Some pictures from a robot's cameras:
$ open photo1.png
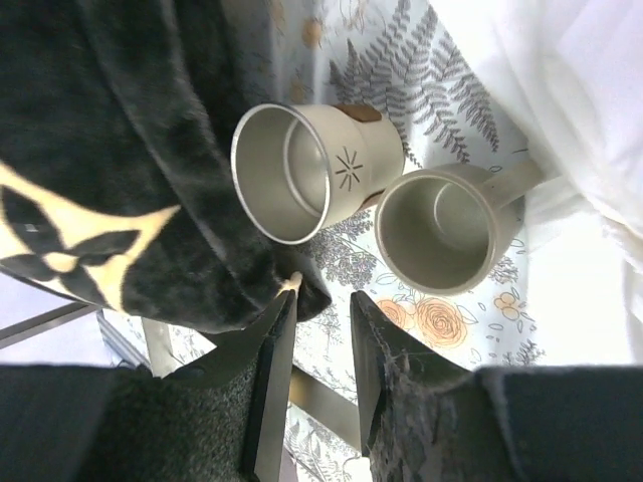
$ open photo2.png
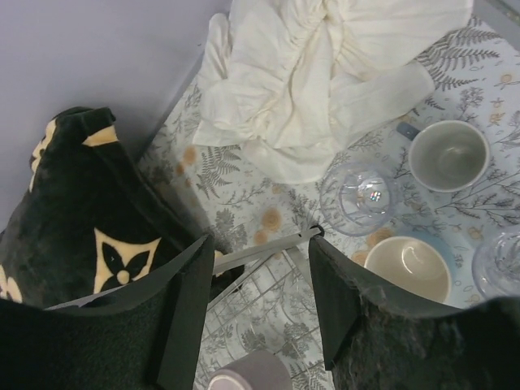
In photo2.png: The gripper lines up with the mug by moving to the right.
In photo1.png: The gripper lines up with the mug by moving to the right.
